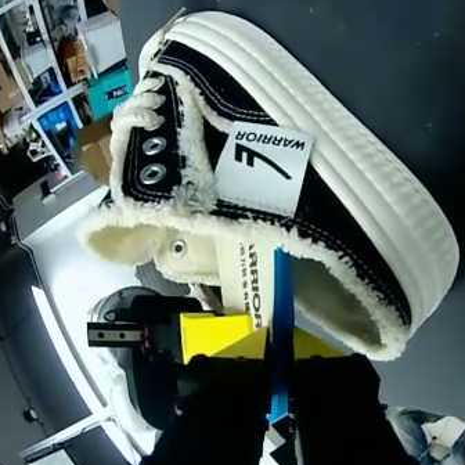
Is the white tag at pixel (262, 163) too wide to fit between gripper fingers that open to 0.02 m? yes
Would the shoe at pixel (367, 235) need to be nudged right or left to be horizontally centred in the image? left
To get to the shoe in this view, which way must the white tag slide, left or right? right
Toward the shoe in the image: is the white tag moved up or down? down
